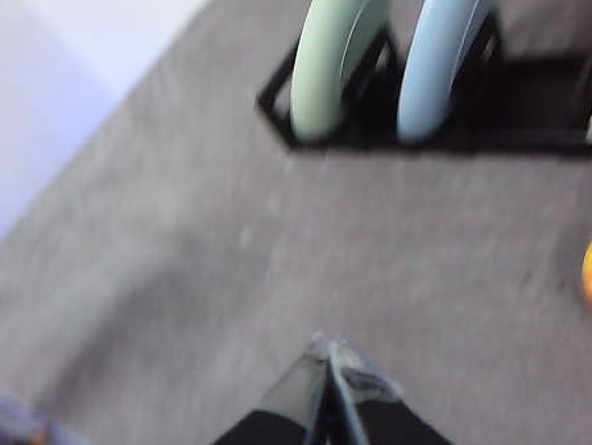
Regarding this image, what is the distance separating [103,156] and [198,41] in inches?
10.25

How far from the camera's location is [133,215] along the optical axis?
76.2 cm

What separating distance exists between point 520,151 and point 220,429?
0.341 metres

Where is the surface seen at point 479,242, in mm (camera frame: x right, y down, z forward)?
(147, 16, 469)

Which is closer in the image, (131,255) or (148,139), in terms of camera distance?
(131,255)

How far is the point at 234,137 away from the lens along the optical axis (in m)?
0.760

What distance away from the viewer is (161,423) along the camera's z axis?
52.0cm

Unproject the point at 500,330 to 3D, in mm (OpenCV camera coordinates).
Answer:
(145, 77, 412)

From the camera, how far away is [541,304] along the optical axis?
40.9cm

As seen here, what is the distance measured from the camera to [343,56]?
516mm

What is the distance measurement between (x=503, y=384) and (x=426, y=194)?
0.197 meters

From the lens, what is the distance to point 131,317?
634 mm

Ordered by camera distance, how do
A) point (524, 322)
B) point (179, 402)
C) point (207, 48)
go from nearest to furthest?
point (524, 322) < point (179, 402) < point (207, 48)

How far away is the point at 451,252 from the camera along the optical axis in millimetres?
476

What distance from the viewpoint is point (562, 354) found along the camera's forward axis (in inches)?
14.97

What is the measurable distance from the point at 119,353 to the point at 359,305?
0.266m

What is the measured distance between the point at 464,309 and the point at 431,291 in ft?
0.109

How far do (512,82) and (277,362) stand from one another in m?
0.336

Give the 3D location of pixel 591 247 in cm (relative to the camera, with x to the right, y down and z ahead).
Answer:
(17.8, 1.5, 35.0)

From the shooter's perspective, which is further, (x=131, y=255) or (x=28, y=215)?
(x=28, y=215)

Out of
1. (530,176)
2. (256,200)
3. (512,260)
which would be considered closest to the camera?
(512,260)

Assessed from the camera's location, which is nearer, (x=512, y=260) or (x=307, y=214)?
(x=512, y=260)

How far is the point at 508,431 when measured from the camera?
367 millimetres
